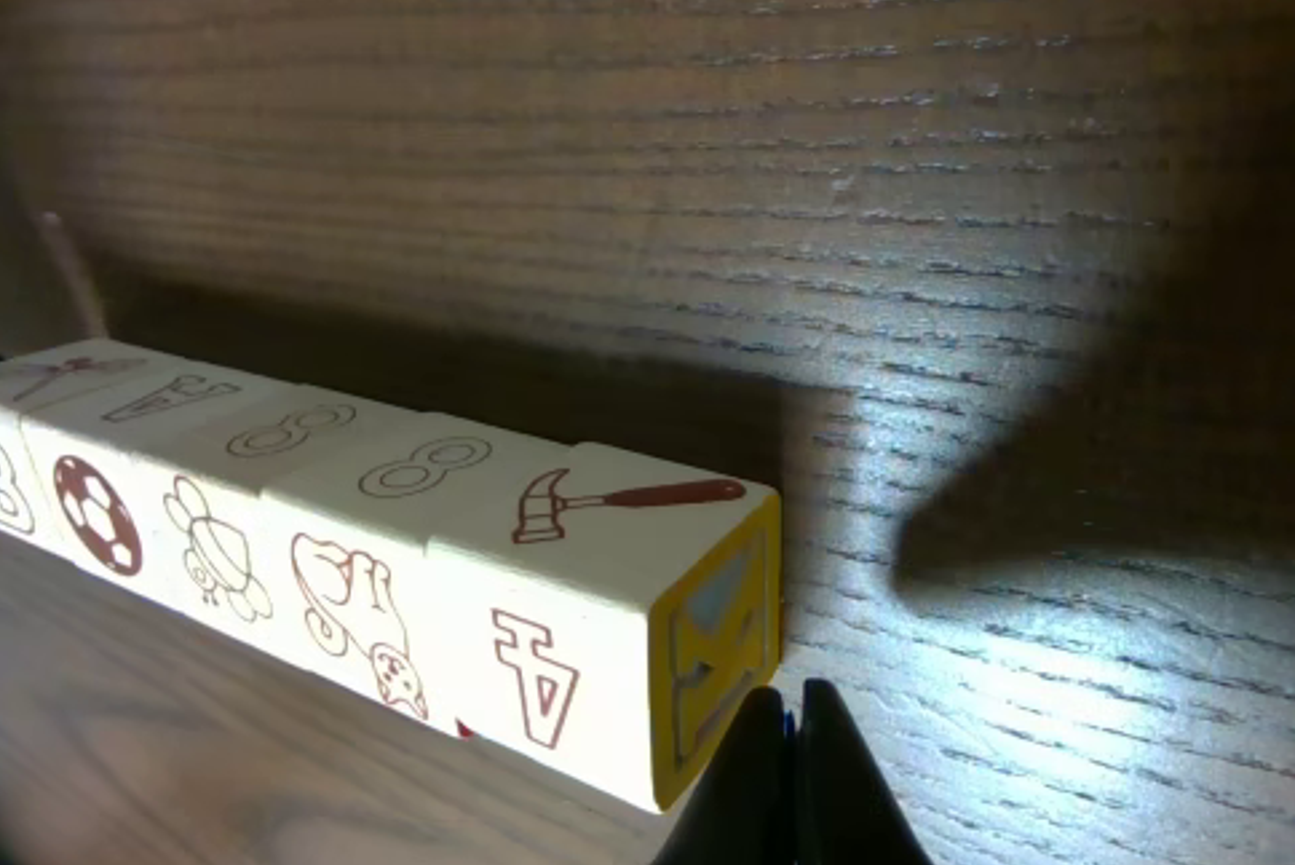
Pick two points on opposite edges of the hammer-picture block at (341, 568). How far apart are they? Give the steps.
Physical size ≈ 3.9 cm
Edge pixels: (316, 674), (381, 406)
Apparent size = √((381 - 316)² + (674 - 406)²) = 276 px
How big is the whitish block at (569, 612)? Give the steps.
Physical size ≈ 4.4 cm
Edge pixels: (435, 579), (775, 664)
Apparent size = √((775 - 435)² + (664 - 579)²) = 350 px
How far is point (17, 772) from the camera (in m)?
0.315
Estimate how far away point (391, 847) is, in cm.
19.7
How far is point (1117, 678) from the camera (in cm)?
9.8
